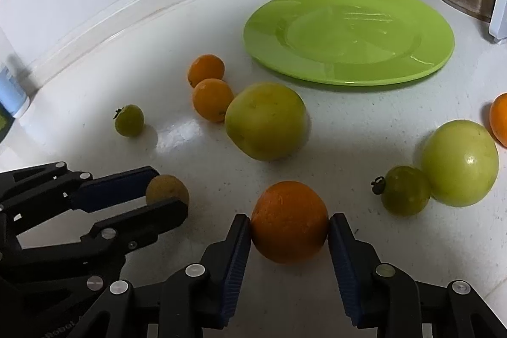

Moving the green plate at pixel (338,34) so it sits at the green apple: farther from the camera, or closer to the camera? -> closer
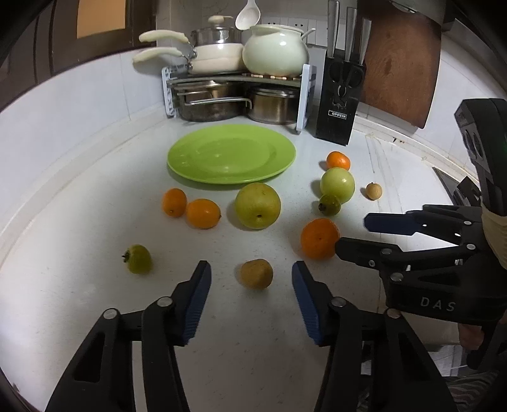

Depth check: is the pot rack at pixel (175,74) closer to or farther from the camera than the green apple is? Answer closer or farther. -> farther
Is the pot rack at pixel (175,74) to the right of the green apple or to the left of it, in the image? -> left
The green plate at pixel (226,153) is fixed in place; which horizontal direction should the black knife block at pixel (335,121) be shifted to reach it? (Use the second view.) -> left
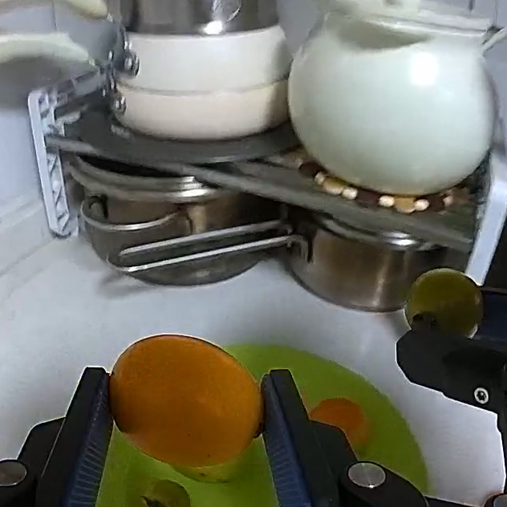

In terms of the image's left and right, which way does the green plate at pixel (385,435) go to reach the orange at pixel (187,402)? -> left
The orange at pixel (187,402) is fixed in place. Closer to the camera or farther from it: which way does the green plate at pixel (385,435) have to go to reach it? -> closer
